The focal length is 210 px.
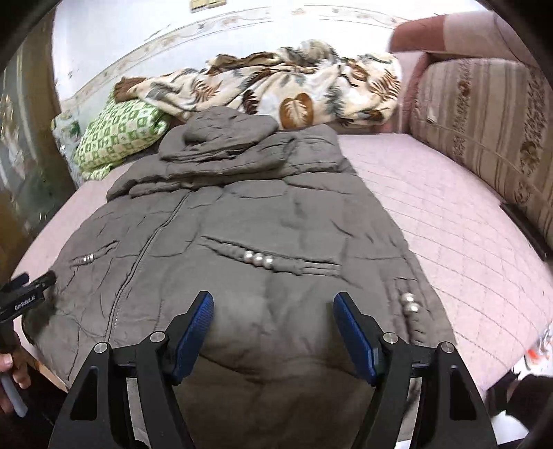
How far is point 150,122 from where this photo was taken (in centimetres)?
52.1

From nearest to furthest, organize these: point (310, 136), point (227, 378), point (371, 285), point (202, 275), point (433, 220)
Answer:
1. point (227, 378)
2. point (371, 285)
3. point (202, 275)
4. point (433, 220)
5. point (310, 136)

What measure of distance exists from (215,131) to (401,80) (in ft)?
2.188

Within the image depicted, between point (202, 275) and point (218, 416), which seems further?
point (202, 275)

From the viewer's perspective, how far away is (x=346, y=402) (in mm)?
86

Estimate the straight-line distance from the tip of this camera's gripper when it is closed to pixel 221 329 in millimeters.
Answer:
44

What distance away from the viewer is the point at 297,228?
209mm

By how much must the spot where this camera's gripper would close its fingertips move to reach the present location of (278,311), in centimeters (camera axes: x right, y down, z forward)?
(0.2, 1.4, 1.2)

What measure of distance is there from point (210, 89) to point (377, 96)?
0.555 metres

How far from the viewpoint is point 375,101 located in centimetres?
50.5

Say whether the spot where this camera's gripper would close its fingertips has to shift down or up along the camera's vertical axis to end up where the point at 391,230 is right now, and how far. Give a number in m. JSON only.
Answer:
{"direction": "up", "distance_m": 0.044}

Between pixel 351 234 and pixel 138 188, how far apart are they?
367 mm

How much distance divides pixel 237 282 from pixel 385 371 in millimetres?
129

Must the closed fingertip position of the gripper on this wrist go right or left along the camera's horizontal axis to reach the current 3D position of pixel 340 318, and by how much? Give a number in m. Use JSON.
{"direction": "right", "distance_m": 0.035}

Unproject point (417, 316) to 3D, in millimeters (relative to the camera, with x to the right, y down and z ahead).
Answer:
(96, 52, 111)

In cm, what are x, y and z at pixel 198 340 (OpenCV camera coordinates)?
(-3.5, 4.7, 8.7)

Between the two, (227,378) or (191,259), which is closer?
(227,378)

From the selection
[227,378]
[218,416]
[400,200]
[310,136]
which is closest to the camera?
[218,416]

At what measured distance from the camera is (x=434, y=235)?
0.688 feet

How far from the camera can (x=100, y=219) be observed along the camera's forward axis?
293mm

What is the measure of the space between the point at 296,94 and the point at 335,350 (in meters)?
0.660

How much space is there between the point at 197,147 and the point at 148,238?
0.191 metres

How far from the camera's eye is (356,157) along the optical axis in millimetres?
414

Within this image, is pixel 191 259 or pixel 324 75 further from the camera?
pixel 324 75

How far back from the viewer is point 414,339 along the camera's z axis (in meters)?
0.100

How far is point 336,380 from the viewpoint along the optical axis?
9.8 centimetres

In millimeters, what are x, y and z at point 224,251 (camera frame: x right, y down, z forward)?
(-45, 12, 192)
